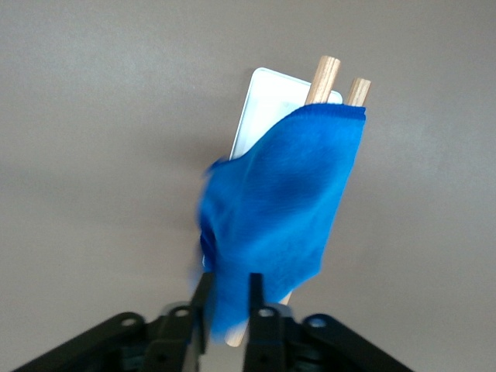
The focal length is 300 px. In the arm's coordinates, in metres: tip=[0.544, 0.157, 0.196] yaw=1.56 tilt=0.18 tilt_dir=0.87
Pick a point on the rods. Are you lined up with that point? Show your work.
Rods: pixel (325, 76)
Spot straight below the gripper: (231, 302)
Error right in the picture ~ 0.073 m
Error up in the picture ~ 0.128 m
Picture right, in the arm's axes = (cos(yaw), sin(yaw)) = (cos(1.56), sin(1.56)) = (0.011, 1.000)
Picture up, in the arm's axes = (-sin(yaw), cos(yaw)) = (-1.000, 0.011)
Move = error right * picture right + error up * picture up = 0.073 * (0.011, 1.000) + 0.128 * (-1.000, 0.011) = (-0.127, 0.074) m
Target = tip + move = (0.544, 0.157) + (-0.127, 0.074) = (0.417, 0.231) m
Length of the move = sqrt((-0.127)**2 + 0.074**2) = 0.147 m
Lined up (within 0.02 m)? 0.147 >= 0.02, so no
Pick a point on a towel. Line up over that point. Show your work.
Towel: pixel (284, 208)
Spot straight below the gripper: (231, 302)
Error right in the picture ~ 0.029 m
Error up in the picture ~ 0.052 m
Picture right, in the arm's axes = (cos(yaw), sin(yaw)) = (cos(1.56), sin(1.56)) = (0.011, 1.000)
Picture up, in the arm's axes = (-sin(yaw), cos(yaw)) = (-1.000, 0.011)
Move = error right * picture right + error up * picture up = 0.029 * (0.011, 1.000) + 0.052 * (-1.000, 0.011) = (-0.052, 0.030) m
Target = tip + move = (0.544, 0.157) + (-0.052, 0.030) = (0.492, 0.187) m
Length of the move = sqrt((-0.052)**2 + 0.030**2) = 0.060 m
Lined up to begin with (within 0.02 m)? 0.060 >= 0.02, so no
